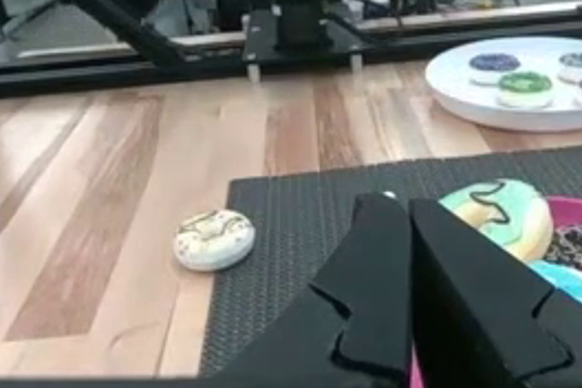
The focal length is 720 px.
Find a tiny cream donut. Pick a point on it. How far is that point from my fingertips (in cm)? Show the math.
Where the fingertips would meet: pixel (408, 225), depth ~ 10.9 cm
Tiny cream donut: pixel (214, 236), depth ~ 43.0 cm
Ahead = object depth - fingertip depth = 43.0 - 10.9 = 32.1 cm
Right of the fingertips ~ -8.5 cm
Down from the fingertips ~ 6.2 cm
Distance = sqrt(ahead**2 + right**2 + down**2) = sqrt(32.1**2 + (-8.5)**2 + 6.2**2) = 33.8 cm
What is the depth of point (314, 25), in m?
0.764
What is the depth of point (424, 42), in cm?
76.6
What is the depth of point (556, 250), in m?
0.356
